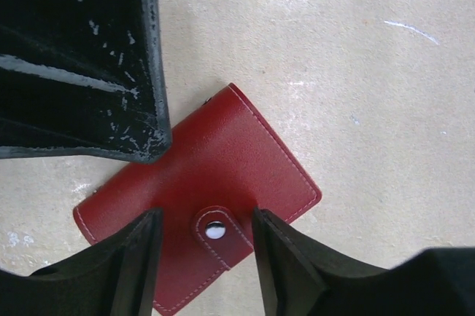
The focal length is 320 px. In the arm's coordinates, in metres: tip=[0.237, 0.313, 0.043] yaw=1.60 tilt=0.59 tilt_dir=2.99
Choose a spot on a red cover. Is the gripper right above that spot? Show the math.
Red cover: pixel (228, 170)
Going straight down, the gripper lands at: (205, 218)
Gap right in the image ≈ 0.012 m
Gap up in the image ≈ 0.023 m
Image right, in the arm's axes = (cos(yaw), sin(yaw)) = (cos(1.60), sin(1.60)) = (-0.029, 1.000)
Image up, in the arm's axes = (-sin(yaw), cos(yaw)) = (-1.000, -0.029)
Move = gap right × image right + gap up × image up = 0.012 × (-0.029, 1.000) + 0.023 × (-1.000, -0.029) = (-0.023, 0.011) m
Goal = tip + move = (0.237, 0.313) + (-0.023, 0.011) = (0.214, 0.324) m
Distance to move = √((-0.023)² + 0.011²) = 0.025 m
Lined up (within 0.02 m)? 0.025 ≥ 0.02, so no
